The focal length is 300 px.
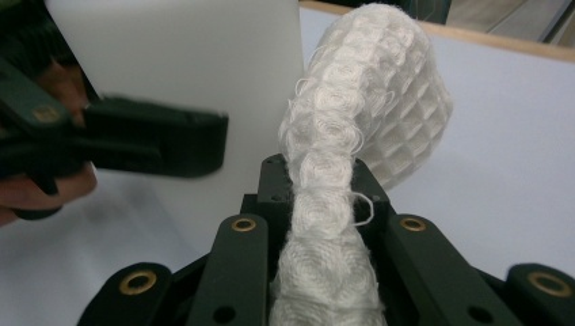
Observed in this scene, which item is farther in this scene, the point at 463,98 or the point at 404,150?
the point at 463,98

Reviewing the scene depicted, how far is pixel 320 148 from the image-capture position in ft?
0.265

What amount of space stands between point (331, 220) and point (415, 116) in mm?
96

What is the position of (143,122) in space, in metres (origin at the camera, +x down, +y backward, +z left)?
(-0.015, -0.114, 0.056)

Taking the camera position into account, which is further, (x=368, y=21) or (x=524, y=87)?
(x=524, y=87)

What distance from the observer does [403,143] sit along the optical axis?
139mm

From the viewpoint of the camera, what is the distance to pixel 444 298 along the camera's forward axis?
50 mm

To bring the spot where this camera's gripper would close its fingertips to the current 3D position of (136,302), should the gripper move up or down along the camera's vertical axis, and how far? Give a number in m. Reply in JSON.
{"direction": "down", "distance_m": 0.018}

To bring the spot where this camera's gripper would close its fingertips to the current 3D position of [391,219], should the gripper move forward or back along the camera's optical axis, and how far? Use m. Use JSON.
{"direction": "back", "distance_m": 0.039}

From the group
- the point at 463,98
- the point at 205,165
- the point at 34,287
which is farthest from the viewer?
the point at 463,98

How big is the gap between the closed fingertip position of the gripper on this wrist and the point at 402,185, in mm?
117

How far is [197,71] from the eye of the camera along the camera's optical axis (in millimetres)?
119

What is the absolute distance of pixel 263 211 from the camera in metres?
0.079

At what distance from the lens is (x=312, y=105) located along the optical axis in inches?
3.49

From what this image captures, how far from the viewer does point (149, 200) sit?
218 mm

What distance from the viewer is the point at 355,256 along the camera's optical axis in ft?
0.210

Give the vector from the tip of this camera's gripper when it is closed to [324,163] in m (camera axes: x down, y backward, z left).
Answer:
(-0.006, 0.034, -0.001)

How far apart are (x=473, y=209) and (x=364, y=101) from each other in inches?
5.59

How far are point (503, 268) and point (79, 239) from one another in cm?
26.1

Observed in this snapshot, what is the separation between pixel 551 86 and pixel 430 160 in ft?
0.545

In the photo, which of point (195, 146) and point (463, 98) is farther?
point (463, 98)

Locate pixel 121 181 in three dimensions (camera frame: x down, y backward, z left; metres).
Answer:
(0.015, -0.236, 0.133)

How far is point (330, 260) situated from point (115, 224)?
19.3 cm

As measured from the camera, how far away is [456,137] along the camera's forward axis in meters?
0.235

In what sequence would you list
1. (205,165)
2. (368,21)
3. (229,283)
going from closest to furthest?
1. (229,283)
2. (368,21)
3. (205,165)

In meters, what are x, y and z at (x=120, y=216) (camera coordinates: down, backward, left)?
(0.039, -0.209, 0.119)
